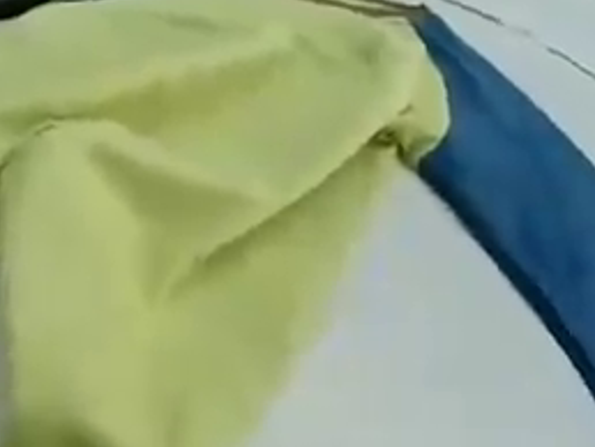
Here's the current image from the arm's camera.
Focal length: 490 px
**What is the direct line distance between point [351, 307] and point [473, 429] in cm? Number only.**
5.8

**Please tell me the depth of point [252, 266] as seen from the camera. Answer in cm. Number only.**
16.7

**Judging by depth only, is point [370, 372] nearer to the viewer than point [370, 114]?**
Yes

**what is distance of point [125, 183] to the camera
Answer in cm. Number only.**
15.6

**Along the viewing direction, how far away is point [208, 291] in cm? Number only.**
15.7

